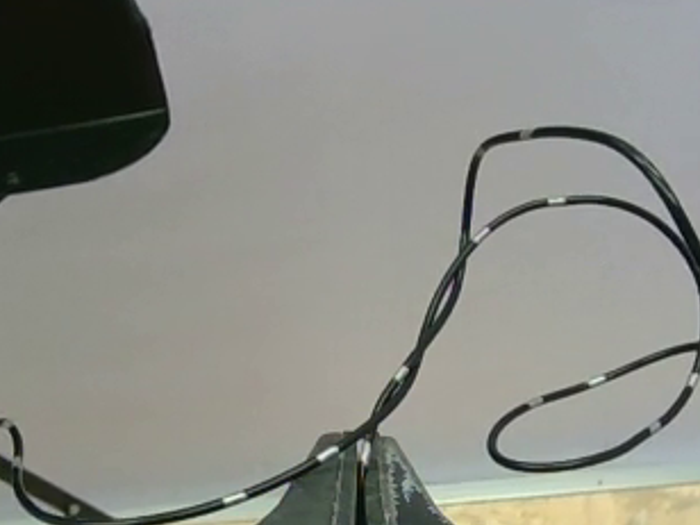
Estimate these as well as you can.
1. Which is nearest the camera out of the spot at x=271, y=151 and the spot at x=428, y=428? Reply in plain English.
It looks like the spot at x=271, y=151 is nearer.
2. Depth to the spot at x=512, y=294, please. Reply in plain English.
Somewhere near 63.6 cm.
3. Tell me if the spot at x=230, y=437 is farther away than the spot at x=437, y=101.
yep
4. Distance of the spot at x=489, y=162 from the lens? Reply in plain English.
Approximately 58.0 cm.
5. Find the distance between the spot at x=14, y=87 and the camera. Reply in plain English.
I'd say 31.4 cm.
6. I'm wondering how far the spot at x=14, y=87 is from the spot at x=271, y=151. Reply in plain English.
Best guess: 27.1 cm.
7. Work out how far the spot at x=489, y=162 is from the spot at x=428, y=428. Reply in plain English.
It's about 23.4 cm.
